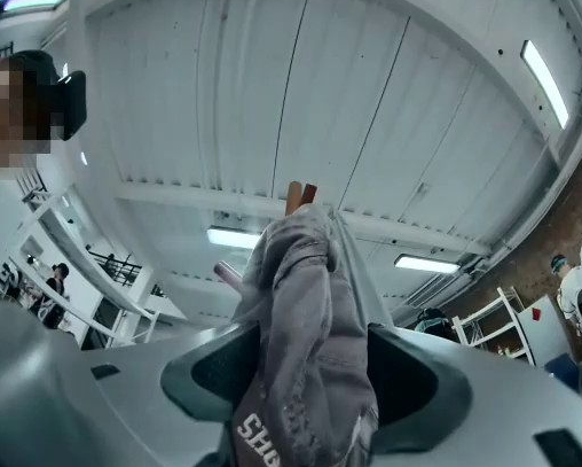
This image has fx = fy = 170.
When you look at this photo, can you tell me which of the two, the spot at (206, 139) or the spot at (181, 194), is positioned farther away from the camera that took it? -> The spot at (181, 194) is deeper.
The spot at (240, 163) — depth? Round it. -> About 1.6 meters from the camera.
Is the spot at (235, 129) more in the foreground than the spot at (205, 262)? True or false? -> True
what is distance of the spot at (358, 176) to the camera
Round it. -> The spot at (358, 176) sits about 1.5 meters away.
